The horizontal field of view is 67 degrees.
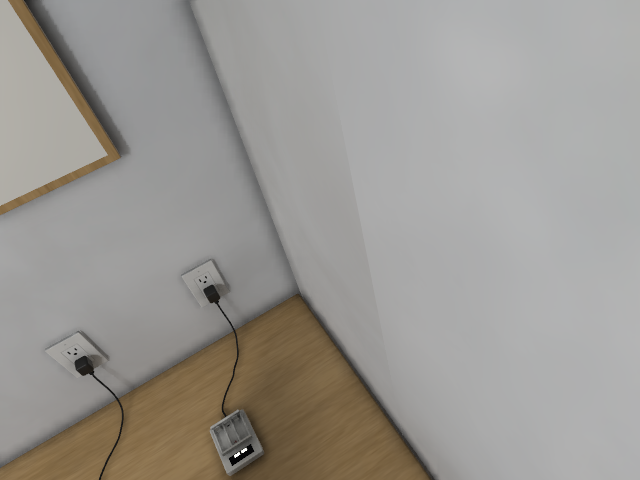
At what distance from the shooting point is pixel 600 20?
169 millimetres

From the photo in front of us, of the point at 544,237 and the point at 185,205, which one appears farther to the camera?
the point at 185,205

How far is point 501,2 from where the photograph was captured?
204 millimetres

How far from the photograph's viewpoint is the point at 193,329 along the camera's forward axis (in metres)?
1.119

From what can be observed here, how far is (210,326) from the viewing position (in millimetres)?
1141

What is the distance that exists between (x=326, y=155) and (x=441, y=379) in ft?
0.915

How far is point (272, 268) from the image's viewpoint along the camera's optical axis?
113.1 cm

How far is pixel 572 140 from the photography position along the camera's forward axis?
8.14 inches

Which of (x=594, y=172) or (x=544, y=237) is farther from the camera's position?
(x=544, y=237)

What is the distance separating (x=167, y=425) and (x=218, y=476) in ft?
0.569

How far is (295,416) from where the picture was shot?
100.7 centimetres

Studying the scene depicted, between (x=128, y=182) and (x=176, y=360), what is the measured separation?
1.647ft

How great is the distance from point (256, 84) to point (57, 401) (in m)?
0.842

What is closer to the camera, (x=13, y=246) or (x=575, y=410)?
(x=575, y=410)

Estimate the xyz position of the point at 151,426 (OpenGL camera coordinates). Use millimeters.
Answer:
(-367, -406, -1056)

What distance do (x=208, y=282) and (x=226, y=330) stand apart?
0.185 m

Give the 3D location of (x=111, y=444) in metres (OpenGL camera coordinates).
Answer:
(-0.450, -0.441, -1.046)

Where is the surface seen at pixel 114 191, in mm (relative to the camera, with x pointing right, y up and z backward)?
(-350, 82, -825)

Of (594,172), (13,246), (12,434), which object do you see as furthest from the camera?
(12,434)

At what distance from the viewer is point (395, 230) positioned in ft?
1.444

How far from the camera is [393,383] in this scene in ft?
2.570

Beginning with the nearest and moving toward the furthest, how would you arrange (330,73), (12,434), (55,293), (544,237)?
1. (544,237)
2. (330,73)
3. (55,293)
4. (12,434)

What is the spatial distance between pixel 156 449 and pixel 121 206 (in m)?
0.527
